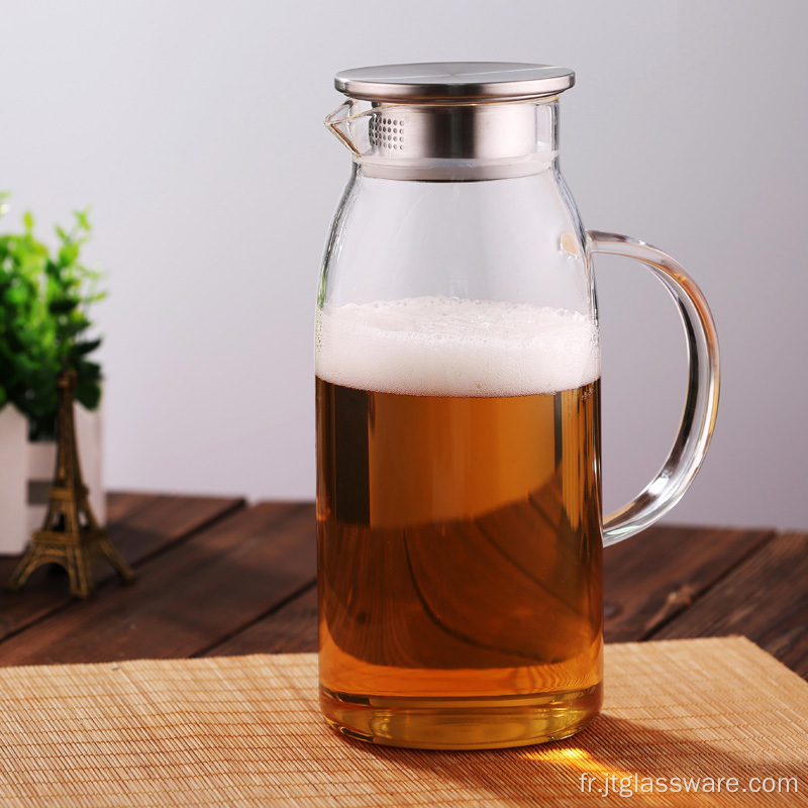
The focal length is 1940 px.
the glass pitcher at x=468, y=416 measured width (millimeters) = 147
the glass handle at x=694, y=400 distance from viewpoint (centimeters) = 77
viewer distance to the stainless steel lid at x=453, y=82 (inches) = 27
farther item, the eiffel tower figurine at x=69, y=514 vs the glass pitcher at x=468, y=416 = eiffel tower figurine
